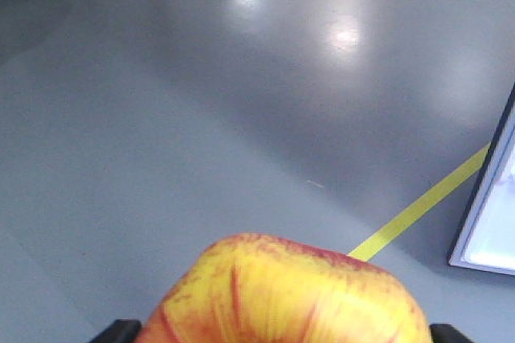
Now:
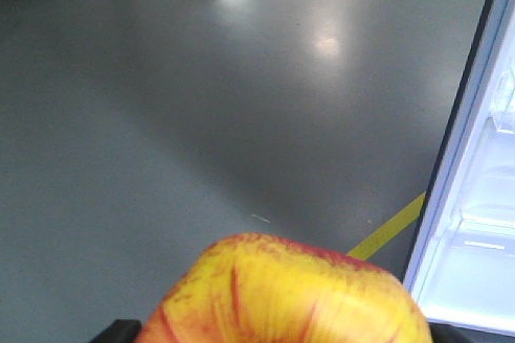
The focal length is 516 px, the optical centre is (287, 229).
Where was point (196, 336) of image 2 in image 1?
moved
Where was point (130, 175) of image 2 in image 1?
[187, 147]
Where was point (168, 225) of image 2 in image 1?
[228, 191]
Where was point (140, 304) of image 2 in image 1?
hidden
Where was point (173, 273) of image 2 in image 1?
[238, 232]
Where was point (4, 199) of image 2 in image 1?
[73, 168]
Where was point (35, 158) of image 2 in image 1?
[96, 132]
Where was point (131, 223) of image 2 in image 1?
[194, 189]
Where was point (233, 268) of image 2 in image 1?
moved
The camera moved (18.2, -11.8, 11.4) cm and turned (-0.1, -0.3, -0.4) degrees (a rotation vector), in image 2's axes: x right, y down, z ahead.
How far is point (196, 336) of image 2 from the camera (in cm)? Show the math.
Same point in image 1: it moved, so can't triangulate
Depth: about 9.8 cm
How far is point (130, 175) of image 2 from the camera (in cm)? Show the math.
Same point in image 1: (187, 147)
Lens distortion: small
Corrected for the turn = (187, 147) rotated by (0.1, 0.3, 0.4) degrees = (190, 145)
Disparity in x = 190 - 130 = 60 px
Pixels from centre = 190 - 287 = -97 px
Depth = (focal length * move right - pixels from centre * move ahead) / disparity = (516 * 18.2 - (-97) * 11.4) / 60 = (9391.2 - (-1105.8)) / 60 = 10497 / 60 = 174.9 cm
